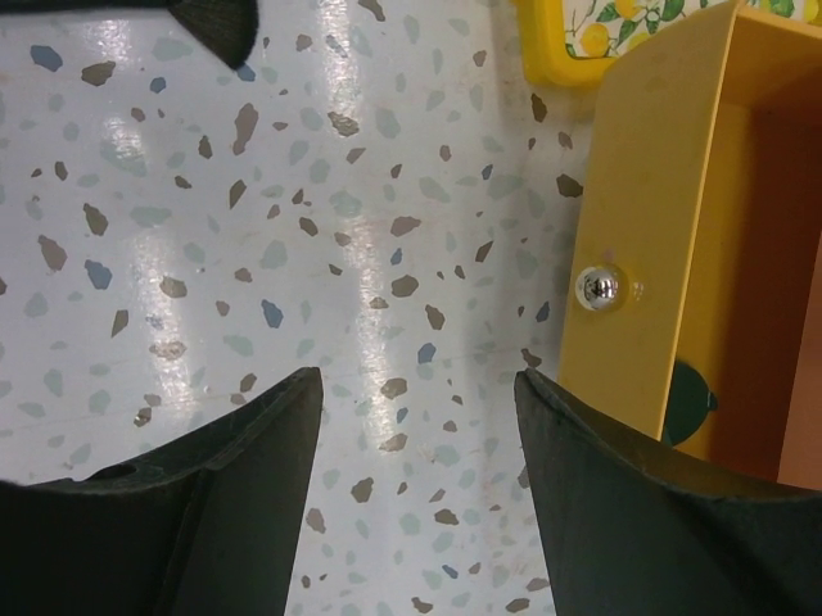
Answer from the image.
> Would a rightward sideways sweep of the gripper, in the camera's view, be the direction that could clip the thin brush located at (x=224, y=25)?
no
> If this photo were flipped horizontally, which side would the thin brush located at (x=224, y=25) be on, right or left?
right
